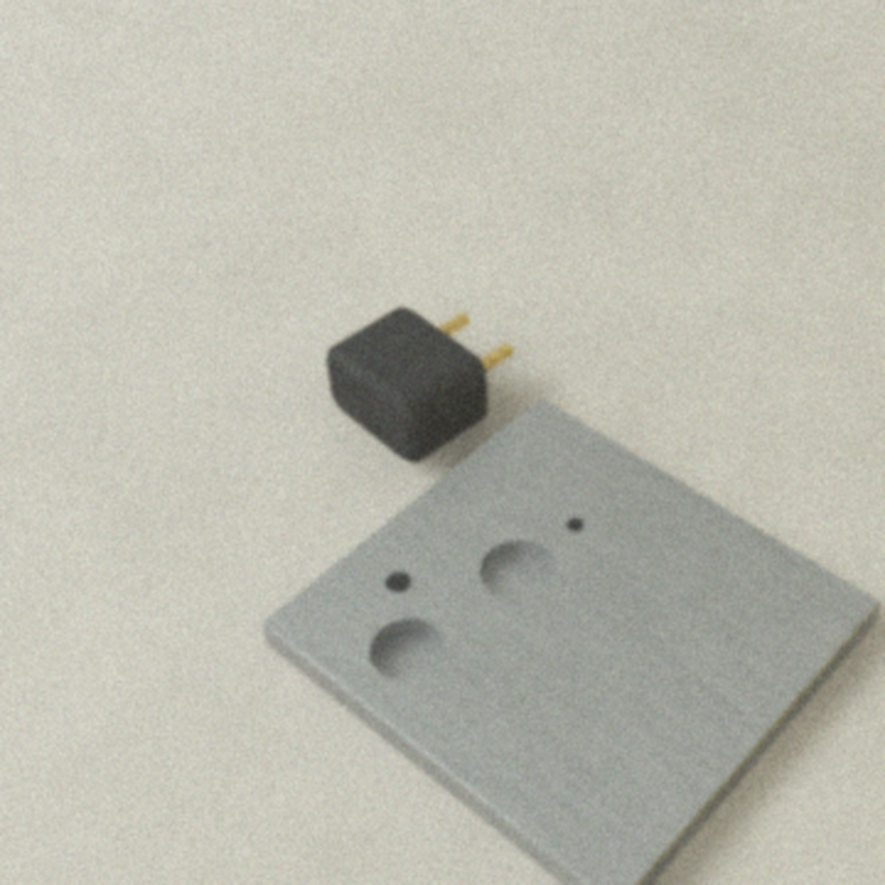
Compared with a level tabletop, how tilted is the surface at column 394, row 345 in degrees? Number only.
0
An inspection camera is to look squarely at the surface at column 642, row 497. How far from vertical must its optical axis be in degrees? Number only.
0
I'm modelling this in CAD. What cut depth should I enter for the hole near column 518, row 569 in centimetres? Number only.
0.5
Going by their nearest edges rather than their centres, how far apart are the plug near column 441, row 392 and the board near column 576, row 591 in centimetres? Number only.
1.0
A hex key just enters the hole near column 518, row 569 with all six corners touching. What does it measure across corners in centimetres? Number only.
2.0
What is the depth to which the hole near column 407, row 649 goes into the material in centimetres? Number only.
0.6
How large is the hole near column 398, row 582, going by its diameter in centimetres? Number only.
0.7
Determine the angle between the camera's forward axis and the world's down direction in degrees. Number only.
44
